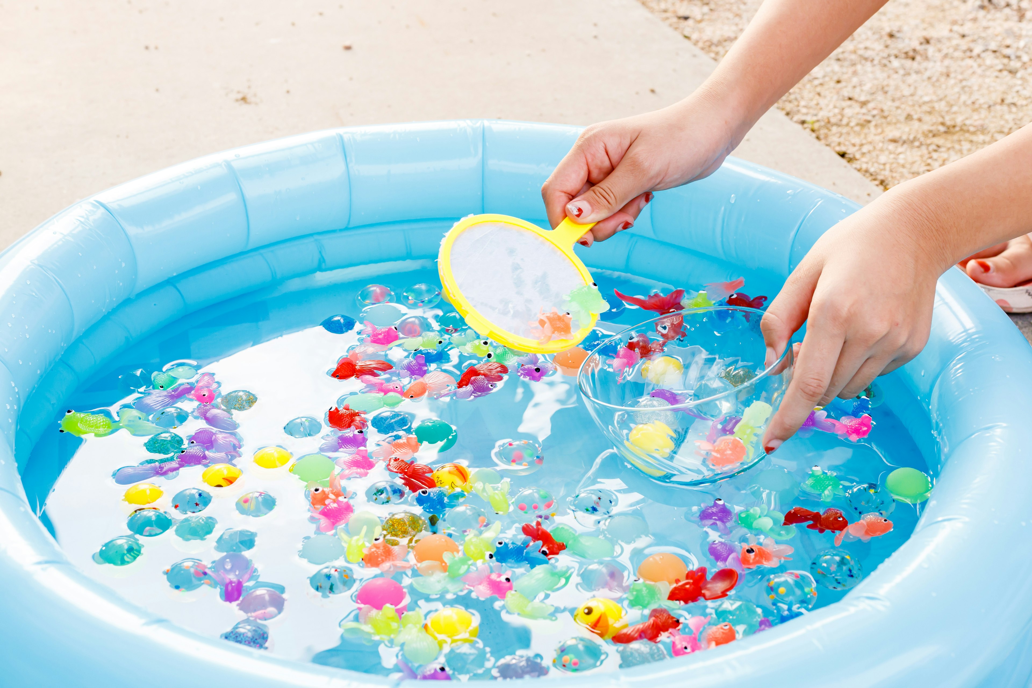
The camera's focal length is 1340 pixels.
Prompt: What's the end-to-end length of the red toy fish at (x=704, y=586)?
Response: 4.1cm.

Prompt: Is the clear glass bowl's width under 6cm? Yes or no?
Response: No.

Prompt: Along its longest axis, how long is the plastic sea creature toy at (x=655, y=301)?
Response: 4.9cm.

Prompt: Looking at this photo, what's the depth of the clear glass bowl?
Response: 87.3cm.

